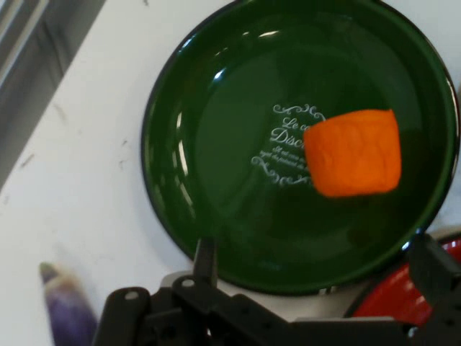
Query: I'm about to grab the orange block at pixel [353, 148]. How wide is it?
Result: About 5.8 centimeters across.
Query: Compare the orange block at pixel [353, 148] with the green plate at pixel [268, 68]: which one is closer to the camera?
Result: It looks like the orange block is nearer.
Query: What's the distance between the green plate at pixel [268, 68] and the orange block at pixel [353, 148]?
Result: 11.9 centimeters
